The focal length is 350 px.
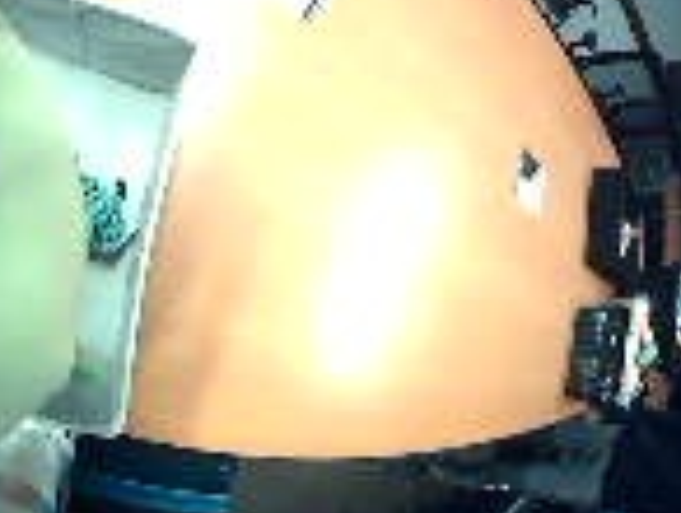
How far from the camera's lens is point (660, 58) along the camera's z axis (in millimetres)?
962

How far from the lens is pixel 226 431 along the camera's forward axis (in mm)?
463

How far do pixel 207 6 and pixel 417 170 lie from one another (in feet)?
1.46

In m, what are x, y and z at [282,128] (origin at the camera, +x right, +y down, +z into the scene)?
(-0.085, -0.178, 0.467)

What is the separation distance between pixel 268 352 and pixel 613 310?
1185 millimetres

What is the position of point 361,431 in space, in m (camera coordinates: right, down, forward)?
(0.032, 0.306, 0.590)

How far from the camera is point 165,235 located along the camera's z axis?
1.317 feet

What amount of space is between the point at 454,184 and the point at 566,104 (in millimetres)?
796

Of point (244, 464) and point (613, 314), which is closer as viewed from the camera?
point (613, 314)

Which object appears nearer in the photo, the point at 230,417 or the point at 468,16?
the point at 230,417

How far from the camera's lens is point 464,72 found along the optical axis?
687mm

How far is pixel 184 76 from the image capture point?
0.30m

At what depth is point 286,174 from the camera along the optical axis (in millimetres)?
478

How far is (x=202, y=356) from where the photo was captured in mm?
439

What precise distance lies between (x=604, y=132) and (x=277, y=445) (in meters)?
1.81

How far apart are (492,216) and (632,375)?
3.537ft

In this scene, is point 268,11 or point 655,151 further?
point 655,151

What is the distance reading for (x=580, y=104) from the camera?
1.13 meters

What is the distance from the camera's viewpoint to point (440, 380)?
69.6cm

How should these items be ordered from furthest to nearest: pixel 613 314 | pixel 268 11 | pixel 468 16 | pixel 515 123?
pixel 613 314 > pixel 515 123 > pixel 468 16 > pixel 268 11

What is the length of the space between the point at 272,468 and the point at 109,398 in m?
1.26

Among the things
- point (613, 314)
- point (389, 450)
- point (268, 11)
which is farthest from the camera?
point (613, 314)

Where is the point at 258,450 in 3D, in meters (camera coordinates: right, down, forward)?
(-0.121, 0.288, 0.489)
